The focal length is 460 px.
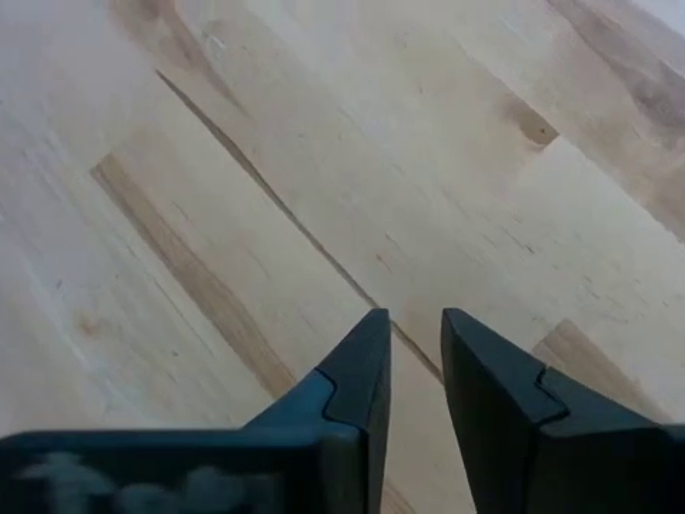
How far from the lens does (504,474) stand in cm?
7.0

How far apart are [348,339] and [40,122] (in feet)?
0.555

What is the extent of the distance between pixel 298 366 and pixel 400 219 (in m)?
0.059

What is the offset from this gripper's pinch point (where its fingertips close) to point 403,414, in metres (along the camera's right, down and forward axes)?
(-0.001, 0.032, 0.038)

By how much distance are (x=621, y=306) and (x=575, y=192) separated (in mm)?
40

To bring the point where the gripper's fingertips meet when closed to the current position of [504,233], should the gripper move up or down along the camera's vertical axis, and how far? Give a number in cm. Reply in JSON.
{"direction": "up", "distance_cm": 2.6}

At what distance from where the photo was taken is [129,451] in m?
0.035

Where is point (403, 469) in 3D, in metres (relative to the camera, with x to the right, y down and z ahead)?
(0.019, 0.066, 0.143)

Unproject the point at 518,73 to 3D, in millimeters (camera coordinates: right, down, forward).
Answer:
(62, -65, 159)

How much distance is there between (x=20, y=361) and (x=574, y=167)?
20.3 centimetres

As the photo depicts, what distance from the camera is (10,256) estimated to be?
0.181 m

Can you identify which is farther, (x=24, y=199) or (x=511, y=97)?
(x=24, y=199)

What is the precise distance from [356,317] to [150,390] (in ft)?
0.242

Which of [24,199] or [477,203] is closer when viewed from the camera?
[477,203]

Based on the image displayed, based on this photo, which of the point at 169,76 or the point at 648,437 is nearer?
the point at 648,437

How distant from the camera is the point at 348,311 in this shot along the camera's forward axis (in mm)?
155

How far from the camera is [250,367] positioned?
0.516 ft

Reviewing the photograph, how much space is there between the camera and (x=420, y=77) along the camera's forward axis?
165 mm

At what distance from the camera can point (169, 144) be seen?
178 millimetres

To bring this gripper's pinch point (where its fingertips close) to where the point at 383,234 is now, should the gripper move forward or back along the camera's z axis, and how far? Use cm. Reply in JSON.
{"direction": "forward", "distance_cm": 4.9}

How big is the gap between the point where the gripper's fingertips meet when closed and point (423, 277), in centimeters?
4.6

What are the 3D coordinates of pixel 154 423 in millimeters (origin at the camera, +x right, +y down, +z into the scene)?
(-62, 55, 160)

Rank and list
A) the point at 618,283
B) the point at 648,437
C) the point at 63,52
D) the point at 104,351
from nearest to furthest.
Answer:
the point at 648,437, the point at 618,283, the point at 104,351, the point at 63,52

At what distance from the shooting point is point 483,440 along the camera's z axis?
0.257 ft

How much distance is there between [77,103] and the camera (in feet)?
0.616

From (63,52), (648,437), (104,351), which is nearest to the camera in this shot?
(648,437)

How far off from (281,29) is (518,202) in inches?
4.32
